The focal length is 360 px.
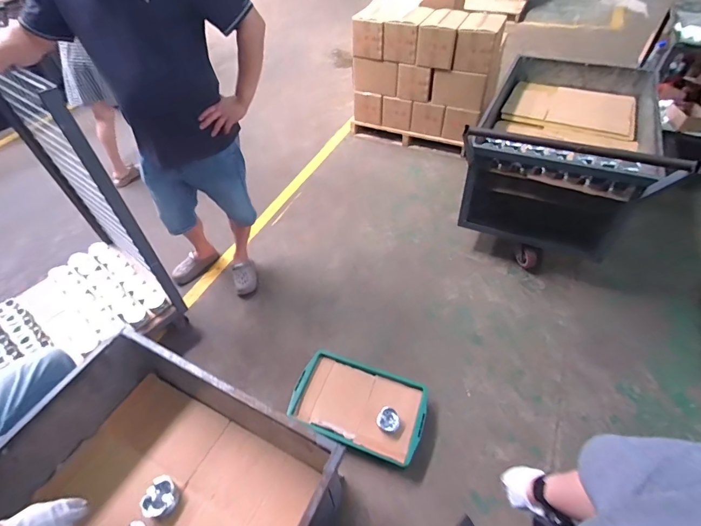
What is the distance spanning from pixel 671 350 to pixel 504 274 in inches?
28.29

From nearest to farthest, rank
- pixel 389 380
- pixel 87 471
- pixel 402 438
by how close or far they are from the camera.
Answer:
pixel 87 471 < pixel 402 438 < pixel 389 380

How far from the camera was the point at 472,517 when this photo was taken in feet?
3.84

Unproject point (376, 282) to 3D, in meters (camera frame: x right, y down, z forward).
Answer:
(0.144, 0.105, 1.998)

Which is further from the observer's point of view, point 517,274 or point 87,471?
point 517,274

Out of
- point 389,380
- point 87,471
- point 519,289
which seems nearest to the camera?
point 87,471

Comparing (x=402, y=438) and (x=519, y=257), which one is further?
(x=519, y=257)

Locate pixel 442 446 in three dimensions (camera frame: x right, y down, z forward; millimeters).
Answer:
(343, 682, 1351)

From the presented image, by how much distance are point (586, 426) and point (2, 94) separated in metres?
2.50

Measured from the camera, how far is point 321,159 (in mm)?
2536

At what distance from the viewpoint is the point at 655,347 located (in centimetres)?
152.2

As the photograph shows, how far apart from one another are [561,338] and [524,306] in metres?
0.21

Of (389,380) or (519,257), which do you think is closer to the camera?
(389,380)

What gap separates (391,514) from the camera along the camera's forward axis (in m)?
1.24

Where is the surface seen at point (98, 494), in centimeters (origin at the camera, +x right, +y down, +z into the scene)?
(-72.6, 66.7, 104.4)

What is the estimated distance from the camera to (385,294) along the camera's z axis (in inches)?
77.23

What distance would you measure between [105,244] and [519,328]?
2139 mm

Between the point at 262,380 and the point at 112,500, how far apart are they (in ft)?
2.08

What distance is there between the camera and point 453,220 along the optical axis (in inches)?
80.67

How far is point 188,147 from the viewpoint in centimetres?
134.5

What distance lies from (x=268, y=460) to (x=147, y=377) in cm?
47.4

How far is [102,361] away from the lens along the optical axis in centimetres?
102.5

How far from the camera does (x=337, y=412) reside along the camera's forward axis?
1.43m
